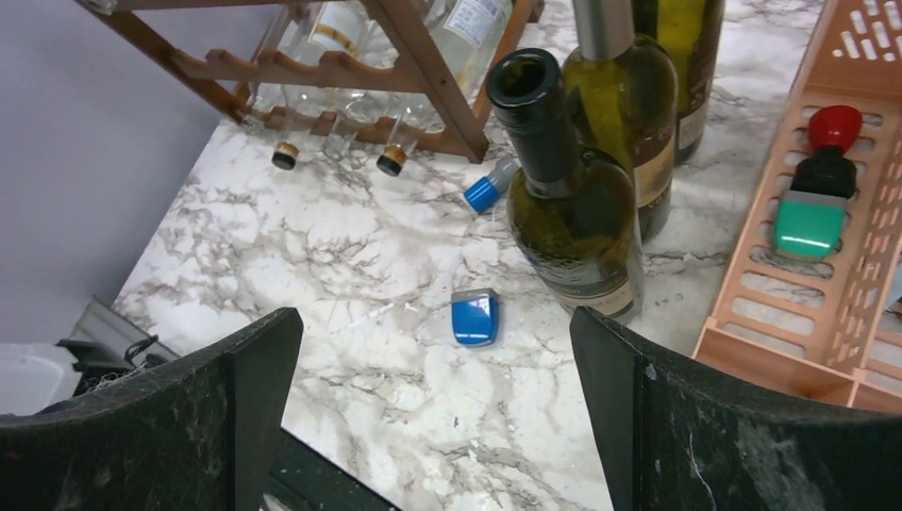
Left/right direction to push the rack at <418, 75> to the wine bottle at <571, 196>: right.
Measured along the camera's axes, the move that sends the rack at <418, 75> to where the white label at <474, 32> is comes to 5.4 cm to the right, 9.0 cm up and 10.7 cm forward.
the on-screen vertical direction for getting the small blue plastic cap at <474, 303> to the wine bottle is up
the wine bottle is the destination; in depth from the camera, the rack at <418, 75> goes closer
